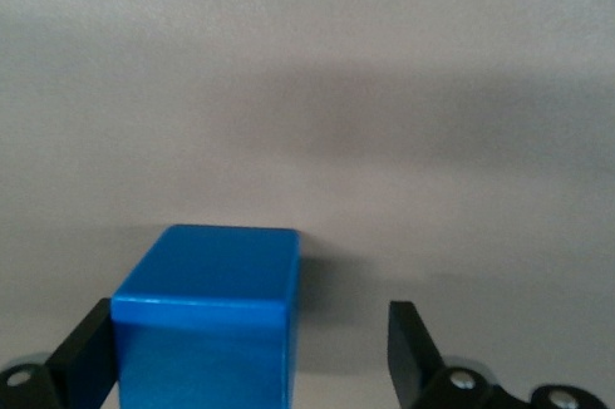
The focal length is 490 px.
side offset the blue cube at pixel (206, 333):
Left by 1.3 cm.
